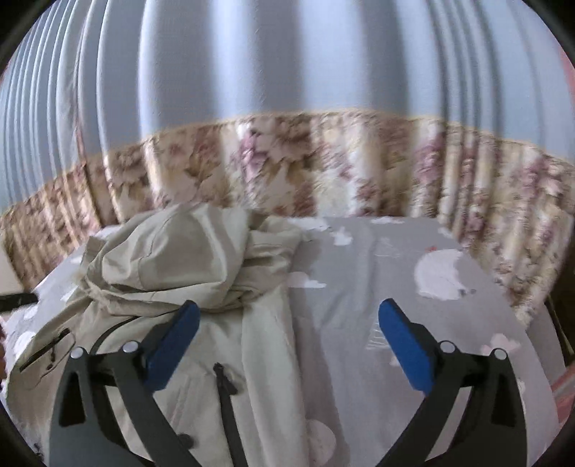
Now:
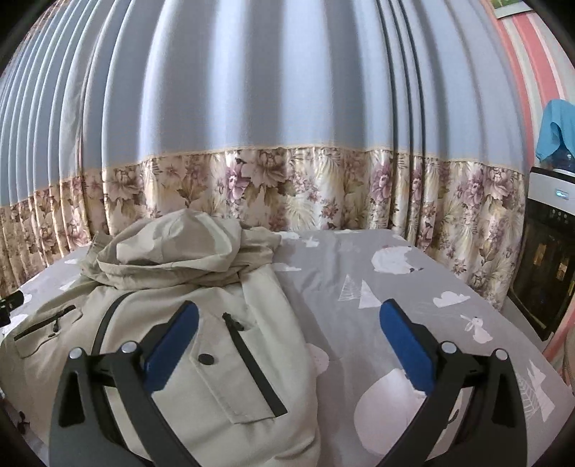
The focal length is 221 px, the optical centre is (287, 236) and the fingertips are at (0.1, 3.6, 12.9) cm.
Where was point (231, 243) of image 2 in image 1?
[228, 263]
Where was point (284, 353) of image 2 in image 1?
[277, 449]
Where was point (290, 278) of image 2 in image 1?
[309, 302]
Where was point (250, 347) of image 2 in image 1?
[240, 426]
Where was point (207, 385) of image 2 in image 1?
out of view
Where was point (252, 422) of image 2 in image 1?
out of view
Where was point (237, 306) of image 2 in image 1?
[233, 353]
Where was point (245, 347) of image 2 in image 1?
[234, 425]
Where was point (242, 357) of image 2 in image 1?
[228, 442]
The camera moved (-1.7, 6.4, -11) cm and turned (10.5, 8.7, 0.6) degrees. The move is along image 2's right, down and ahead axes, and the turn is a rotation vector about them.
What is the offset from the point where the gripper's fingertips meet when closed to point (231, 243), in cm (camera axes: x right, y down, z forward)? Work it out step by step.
Match in image 1: (228, 263)
Lens distortion: small
With the camera's turn undone = (228, 263) rotated by (-10.5, -8.7, -0.6) degrees = (187, 309)
Parallax in y = 309 - 243 = 66 px
Pixels from centre = 309 - 236 = 73 px
Depth = (focal length * move down - pixels from centre * move ahead) / parallax = (221 * 6.4 - 73 * (-11)) / 66 = (1414.4 - (-803)) / 66 = 2217.4 / 66 = 33.6 cm
Right of the camera = (x - centre x) * depth / focal length = (231 - 287) * 33.6 / 221 = -8.5 cm
Down from the camera = (y - centre y) * depth / focal length = (243 - 236) * 33.6 / 221 = 1.1 cm
Offset = (right, down, depth) - fingertips = (-8.5, 1.1, 33.6) - (0.1, 3.6, 12.9) = (-8.6, -2.5, 20.7) cm
Between the fingers? no
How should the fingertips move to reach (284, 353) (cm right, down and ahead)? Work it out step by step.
Match in image 1: (277, 449)
Lens distortion: too large to triangulate
Estimated depth: about 18.8 cm
Right of the camera: about -0.3 cm
Down from the camera: about 11.0 cm
Offset = (right, down, depth) - fingertips = (-0.3, 11.0, 18.8) - (0.1, 3.6, 12.9) = (-0.4, 7.4, 5.9) cm
Between the fingers? no
